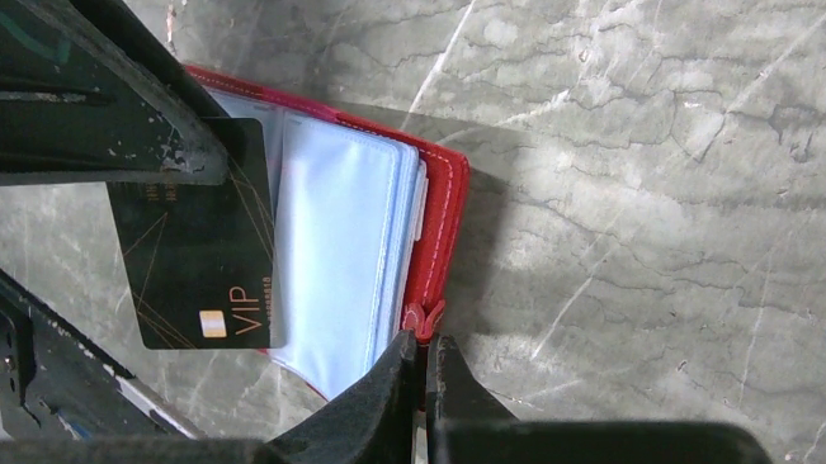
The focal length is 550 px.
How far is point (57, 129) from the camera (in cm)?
15.0
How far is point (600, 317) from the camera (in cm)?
15.3
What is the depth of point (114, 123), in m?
0.153
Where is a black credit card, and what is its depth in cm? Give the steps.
Position in the image: (194, 228)
Endpoints: (122, 247), (272, 229)
Size in the image = √((272 - 122)² + (247 - 229)²) = 151 px
True size ≈ 5.3 cm
Distance = focal length · true size / size in the image = 550 · 5.3 / 151 = 19.3 cm
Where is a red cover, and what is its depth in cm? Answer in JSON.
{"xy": [444, 161], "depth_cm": 15.4}
